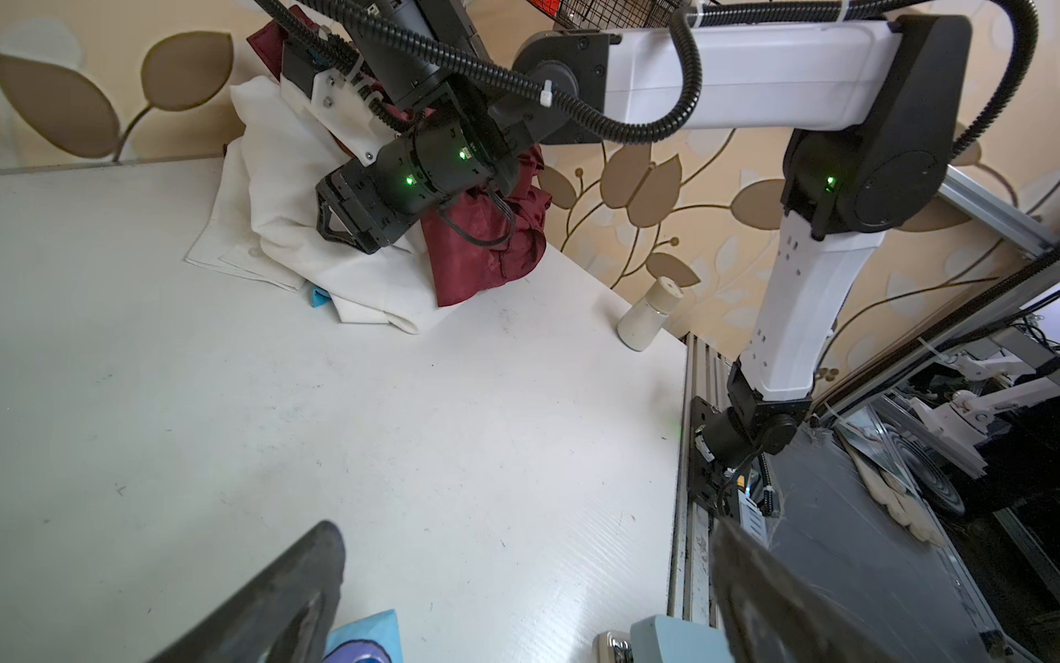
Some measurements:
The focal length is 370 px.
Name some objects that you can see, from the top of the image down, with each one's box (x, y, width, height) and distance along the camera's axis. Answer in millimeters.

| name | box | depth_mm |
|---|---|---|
| dark red cloth | [246, 4, 73, 76] | 403 |
| white cloth | [231, 76, 224, 258] | 375 |
| white cloth | [186, 138, 119, 153] | 385 |
| dark red cloth | [421, 146, 131, 161] | 441 |
| white salt shaker | [616, 276, 67, 75] | 610 |

